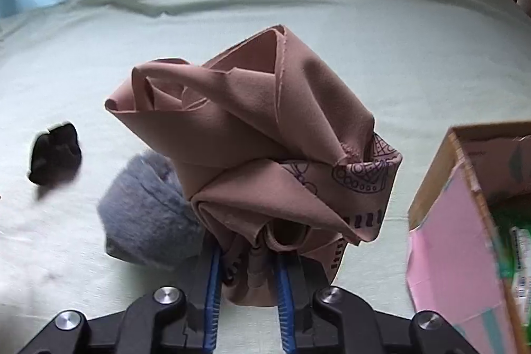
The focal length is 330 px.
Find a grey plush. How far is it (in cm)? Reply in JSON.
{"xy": [152, 224], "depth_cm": 18.9}
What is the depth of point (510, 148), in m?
0.17
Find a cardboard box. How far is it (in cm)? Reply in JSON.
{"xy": [460, 256], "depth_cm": 14.4}
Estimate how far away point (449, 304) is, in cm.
14.9
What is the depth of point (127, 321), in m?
0.07
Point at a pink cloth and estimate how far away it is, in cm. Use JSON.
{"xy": [278, 155], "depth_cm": 9.7}
